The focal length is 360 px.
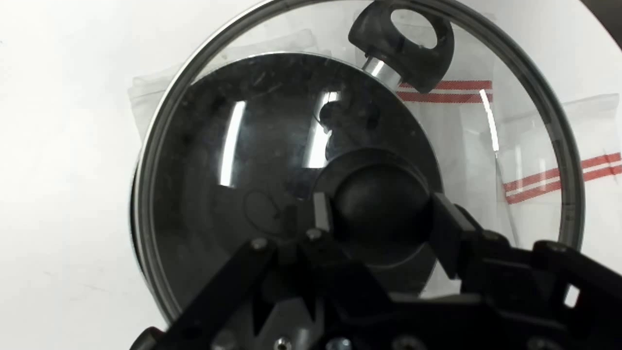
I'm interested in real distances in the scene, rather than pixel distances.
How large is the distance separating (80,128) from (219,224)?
269 mm

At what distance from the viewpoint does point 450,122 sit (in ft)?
1.312

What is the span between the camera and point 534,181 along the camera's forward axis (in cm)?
40.4

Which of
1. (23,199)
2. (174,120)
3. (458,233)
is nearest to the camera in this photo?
(458,233)

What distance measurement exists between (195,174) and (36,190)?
0.916 feet

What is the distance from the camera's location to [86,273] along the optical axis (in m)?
0.378

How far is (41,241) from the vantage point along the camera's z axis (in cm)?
37.5

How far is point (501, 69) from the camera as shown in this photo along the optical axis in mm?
403

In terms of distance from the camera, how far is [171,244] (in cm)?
20.3

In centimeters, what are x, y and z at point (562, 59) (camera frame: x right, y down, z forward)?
(28.5, -13.3, 40.5)

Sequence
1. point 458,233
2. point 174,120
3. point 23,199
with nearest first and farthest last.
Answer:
point 458,233 < point 174,120 < point 23,199

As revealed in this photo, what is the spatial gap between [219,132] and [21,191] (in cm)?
30.5

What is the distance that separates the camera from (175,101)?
201 mm

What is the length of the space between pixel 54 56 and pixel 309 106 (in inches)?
12.86

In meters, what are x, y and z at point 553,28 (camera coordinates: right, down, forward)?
(0.274, -0.168, 0.404)

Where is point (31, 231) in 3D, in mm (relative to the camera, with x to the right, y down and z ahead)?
(-293, 57, 374)

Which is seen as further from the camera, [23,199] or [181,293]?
[23,199]

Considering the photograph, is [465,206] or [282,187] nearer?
[282,187]

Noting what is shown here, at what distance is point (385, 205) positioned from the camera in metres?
0.154

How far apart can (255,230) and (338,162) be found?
68 mm

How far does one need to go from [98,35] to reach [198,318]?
396mm

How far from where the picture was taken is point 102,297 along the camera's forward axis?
37.9 centimetres
